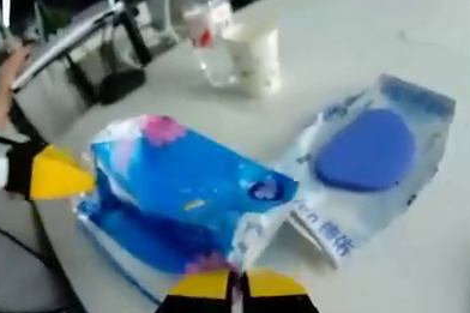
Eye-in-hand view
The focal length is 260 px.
From the camera's view, is the claim 'the paper cup is not left of the blue tissue pack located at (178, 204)' mistaken?
(a) yes
(b) no
-> b
In the camera's view, which way would the paper cup need to slide to line up with the blue tissue pack: left or right?
(a) left
(b) right
-> a
